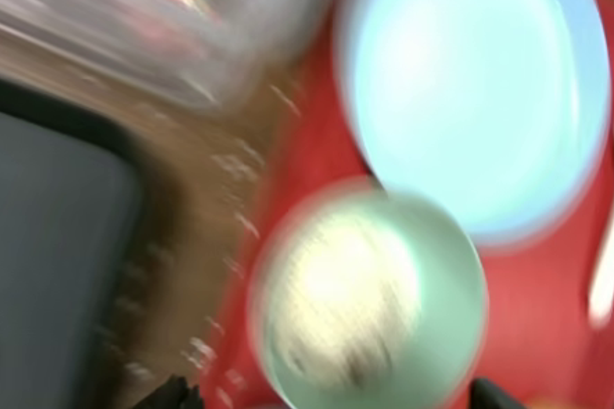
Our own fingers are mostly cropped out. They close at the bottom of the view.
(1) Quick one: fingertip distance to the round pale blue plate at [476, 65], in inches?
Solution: 9.4 in
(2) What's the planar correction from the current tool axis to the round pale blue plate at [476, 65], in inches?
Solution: right 3.4 in, then up 1.9 in
